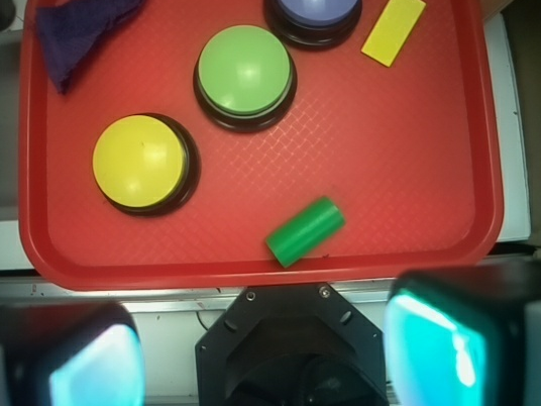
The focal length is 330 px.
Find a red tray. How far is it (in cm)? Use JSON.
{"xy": [415, 158], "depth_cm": 28.6}
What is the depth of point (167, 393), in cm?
27.3
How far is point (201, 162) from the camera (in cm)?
28.1
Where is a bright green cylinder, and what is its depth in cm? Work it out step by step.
Location: (305, 229)
Edges: (274, 254), (337, 208)
Size in pixels = √((337 − 274)² + (254 − 208)²) = 78 px
Real size ≈ 6.0 cm
Distance from the camera = focal length × real size ÷ size in pixels = 330 × 6.0 ÷ 78 = 25.4 cm
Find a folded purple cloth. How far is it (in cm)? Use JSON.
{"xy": [85, 25], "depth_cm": 26.7}
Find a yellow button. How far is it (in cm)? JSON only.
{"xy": [140, 162], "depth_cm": 24.5}
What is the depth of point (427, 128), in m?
0.288
